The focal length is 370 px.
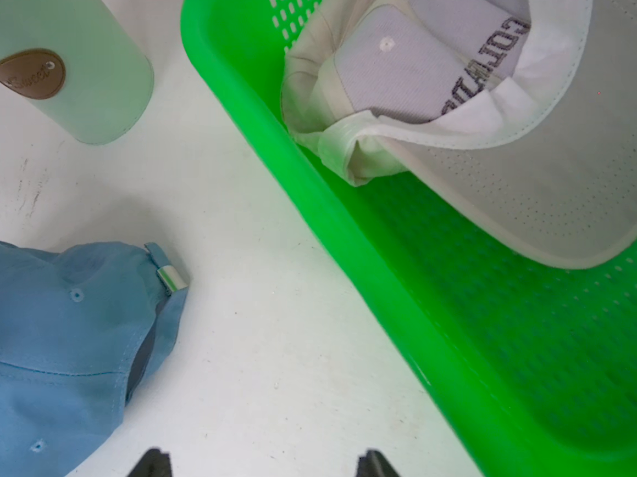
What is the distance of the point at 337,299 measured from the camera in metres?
0.252

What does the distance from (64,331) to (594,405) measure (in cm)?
28.1

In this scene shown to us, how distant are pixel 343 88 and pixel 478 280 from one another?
135mm

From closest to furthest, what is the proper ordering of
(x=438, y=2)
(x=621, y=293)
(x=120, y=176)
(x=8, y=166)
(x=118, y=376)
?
(x=118, y=376)
(x=621, y=293)
(x=438, y=2)
(x=120, y=176)
(x=8, y=166)

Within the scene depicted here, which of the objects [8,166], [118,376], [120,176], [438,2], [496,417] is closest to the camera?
[496,417]

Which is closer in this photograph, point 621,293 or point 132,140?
point 621,293

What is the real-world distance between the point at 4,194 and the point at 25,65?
0.169 metres

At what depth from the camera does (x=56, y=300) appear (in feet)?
0.592

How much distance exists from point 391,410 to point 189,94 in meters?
0.293

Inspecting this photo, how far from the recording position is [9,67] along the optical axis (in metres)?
0.244

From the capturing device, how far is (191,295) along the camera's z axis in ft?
0.888

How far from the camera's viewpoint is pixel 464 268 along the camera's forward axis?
0.799 feet

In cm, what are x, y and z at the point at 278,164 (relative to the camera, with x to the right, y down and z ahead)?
(-2.1, -3.3, 18.2)

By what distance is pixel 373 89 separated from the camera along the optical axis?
232 mm

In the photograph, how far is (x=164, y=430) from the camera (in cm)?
24.2

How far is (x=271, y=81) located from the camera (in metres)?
0.280

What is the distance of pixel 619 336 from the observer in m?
0.220

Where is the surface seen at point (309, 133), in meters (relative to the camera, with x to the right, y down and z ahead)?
(-0.008, -0.063, 0.248)

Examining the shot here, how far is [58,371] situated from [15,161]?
11.64 inches

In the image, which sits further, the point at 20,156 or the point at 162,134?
the point at 20,156

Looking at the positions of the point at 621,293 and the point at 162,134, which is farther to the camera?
the point at 162,134

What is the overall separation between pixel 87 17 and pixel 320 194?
246mm

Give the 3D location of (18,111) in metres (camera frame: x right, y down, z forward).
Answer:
(-0.341, -0.136, 0.375)
